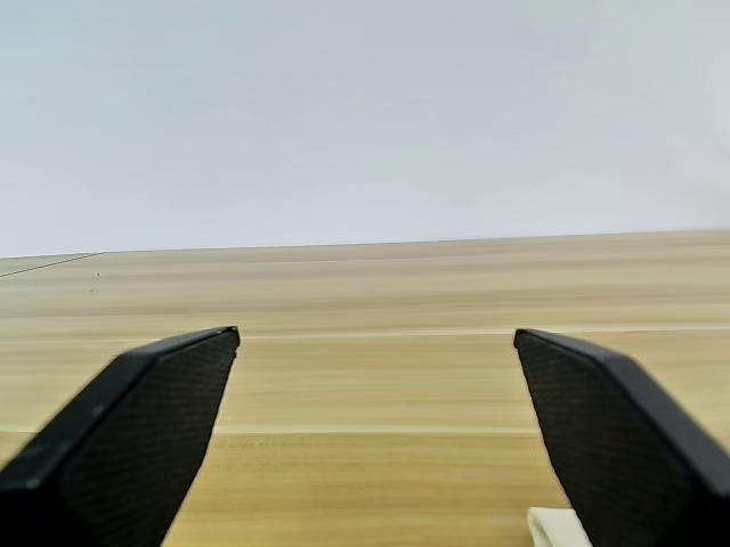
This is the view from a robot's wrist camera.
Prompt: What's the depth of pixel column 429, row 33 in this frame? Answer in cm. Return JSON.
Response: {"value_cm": 42.5}

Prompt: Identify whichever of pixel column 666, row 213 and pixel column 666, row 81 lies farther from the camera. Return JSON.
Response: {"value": "pixel column 666, row 213"}

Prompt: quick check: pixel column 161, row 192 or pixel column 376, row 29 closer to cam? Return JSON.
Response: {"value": "pixel column 376, row 29"}

